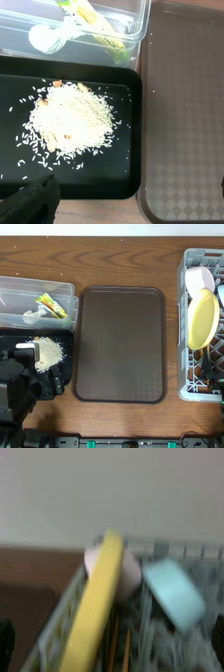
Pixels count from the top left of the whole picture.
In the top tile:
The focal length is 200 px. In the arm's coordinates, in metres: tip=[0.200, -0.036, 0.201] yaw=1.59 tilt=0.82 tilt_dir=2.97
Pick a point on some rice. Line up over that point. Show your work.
Rice: pixel (69, 118)
Going straight down, the gripper lands at: (109, 183)
Offset right in the picture ≈ -0.065 m
Offset up in the picture ≈ 0.091 m
Picture right, in the arm's axes = (cos(yaw), sin(yaw)) = (cos(1.59), sin(1.59)) = (-0.019, 1.000)
Picture up, in the arm's axes = (-sin(yaw), cos(yaw)) = (-1.000, -0.019)
Move = offset right * picture right + offset up * picture up = -0.065 * (-0.019, 1.000) + 0.091 * (-1.000, -0.019) = (-0.090, -0.067) m
Goal = tip + move = (0.200, -0.036) + (-0.090, -0.067) = (0.110, -0.103) m
Length of the move = sqrt((-0.090)^2 + (-0.067)^2) = 0.112 m
Lined up to begin with (within 0.02 m)? 0.112 >= 0.02, so no
